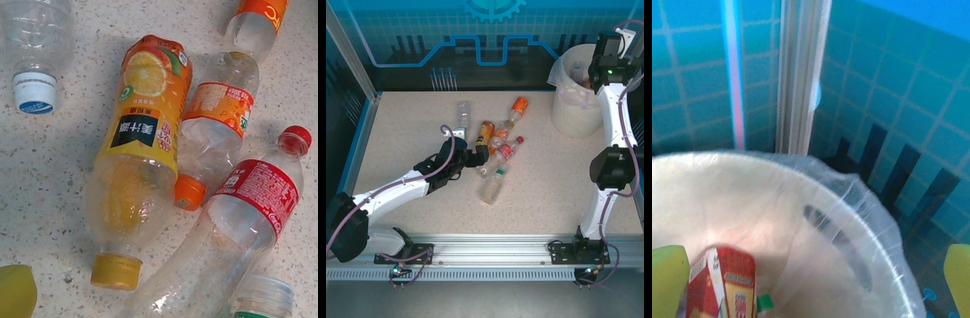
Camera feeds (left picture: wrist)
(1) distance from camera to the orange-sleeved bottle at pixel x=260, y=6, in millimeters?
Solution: Roughly 358 millimeters from the viewpoint.
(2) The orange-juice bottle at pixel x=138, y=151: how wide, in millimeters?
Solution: Looks like 58 millimeters.
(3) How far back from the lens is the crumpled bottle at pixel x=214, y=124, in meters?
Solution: I'd say 0.267 meters.
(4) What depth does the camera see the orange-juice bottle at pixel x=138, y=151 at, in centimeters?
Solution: Depth: 21.7 centimeters.
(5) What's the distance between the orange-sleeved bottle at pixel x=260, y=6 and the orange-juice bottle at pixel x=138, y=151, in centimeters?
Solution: Somewhere around 24.9 centimeters.
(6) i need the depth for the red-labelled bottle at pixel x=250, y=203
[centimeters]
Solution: I'd say 23.4 centimeters.
